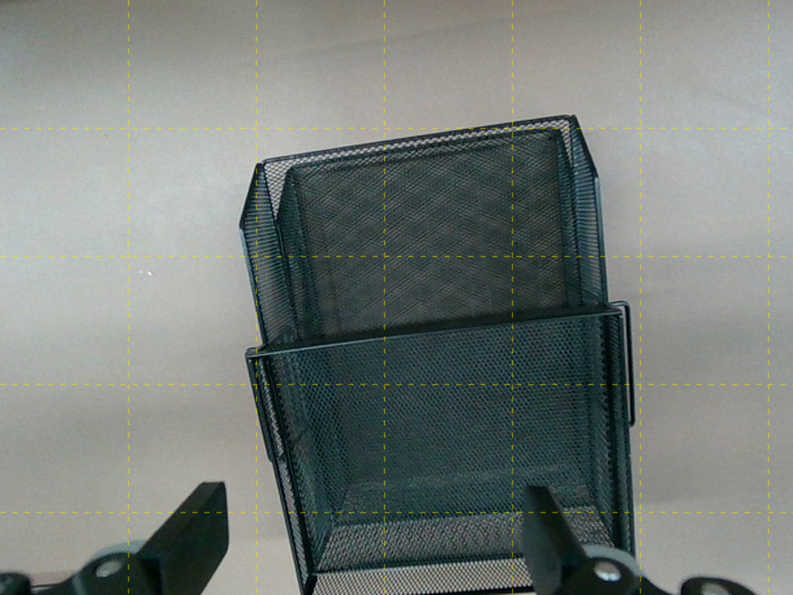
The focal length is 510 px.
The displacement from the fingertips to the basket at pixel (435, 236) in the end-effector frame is 34 mm to the right, 96 mm up and 307 mm forward.
